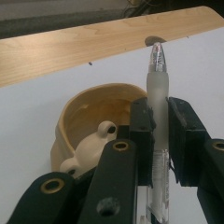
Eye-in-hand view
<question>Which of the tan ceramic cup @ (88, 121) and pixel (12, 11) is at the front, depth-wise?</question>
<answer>The tan ceramic cup @ (88, 121) is nearer the lens.</answer>
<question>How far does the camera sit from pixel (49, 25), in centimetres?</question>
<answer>It's roughly 130.7 centimetres from the lens.</answer>
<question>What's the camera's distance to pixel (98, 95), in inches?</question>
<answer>6.1 inches from the camera.</answer>
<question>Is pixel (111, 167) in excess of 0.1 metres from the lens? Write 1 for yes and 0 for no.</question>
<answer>0</answer>
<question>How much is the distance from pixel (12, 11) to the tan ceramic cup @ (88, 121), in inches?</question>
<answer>Estimated: 56.4 inches.</answer>
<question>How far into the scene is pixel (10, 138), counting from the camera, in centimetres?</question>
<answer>Approximately 20.4 centimetres.</answer>
